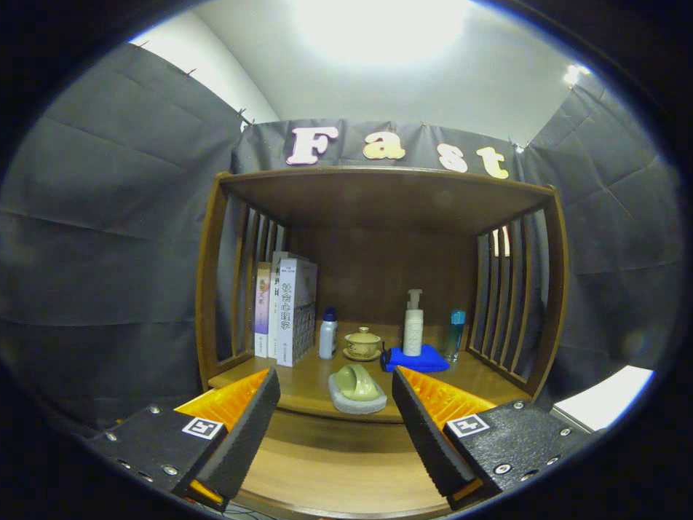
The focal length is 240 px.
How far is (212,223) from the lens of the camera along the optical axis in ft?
1.025

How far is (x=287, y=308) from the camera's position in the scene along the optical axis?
0.432 meters

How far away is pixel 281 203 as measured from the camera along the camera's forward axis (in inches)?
17.17

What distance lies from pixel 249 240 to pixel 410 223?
0.357 metres

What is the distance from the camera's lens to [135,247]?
0.587 meters

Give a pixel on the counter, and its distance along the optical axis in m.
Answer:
[305, 384], 0.344 m

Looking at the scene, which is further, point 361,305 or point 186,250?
point 186,250

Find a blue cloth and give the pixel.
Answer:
(416,360)

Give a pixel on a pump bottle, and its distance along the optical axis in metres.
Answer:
(413,324), 0.517 metres

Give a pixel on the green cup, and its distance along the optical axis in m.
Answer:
[358,383], 0.282 m

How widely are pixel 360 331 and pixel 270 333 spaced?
0.200 m

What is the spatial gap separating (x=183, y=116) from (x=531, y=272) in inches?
53.55

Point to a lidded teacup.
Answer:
(362, 343)

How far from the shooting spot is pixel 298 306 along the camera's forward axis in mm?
460

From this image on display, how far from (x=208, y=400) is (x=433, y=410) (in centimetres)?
10.9

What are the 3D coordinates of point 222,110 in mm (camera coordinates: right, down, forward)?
(-659, -963, 920)

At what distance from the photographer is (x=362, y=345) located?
479 millimetres

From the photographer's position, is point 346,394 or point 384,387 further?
point 384,387

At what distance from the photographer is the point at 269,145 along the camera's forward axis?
44.42 inches

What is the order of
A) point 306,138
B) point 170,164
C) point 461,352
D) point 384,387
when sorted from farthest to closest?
point 306,138 > point 170,164 > point 461,352 > point 384,387

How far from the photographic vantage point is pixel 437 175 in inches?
11.33

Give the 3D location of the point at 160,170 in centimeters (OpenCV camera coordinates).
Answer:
(-72.1, -42.3, 65.8)
